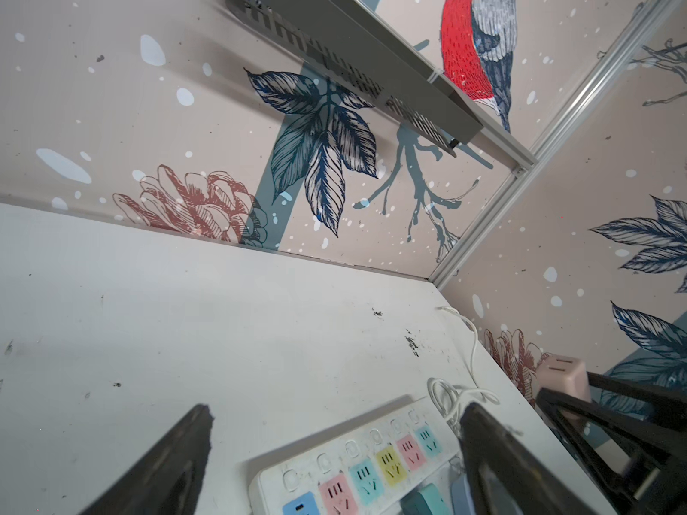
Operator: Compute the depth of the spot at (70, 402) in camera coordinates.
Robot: The spot at (70, 402) sits about 0.26 metres away.
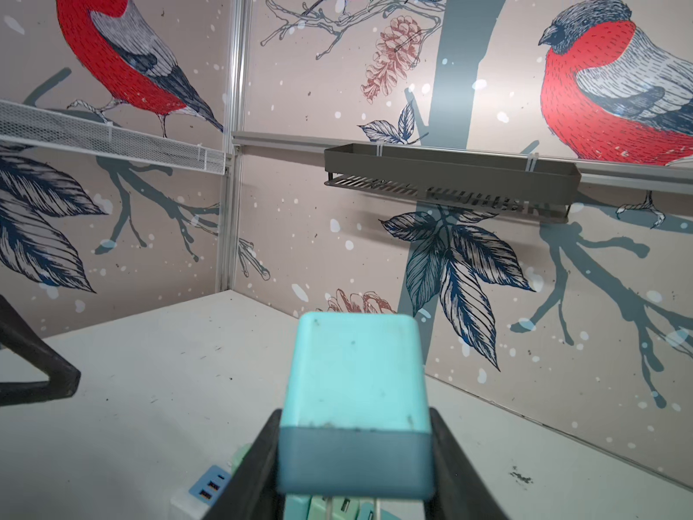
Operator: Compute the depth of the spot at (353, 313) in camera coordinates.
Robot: The spot at (353, 313) sits about 0.10 metres away.
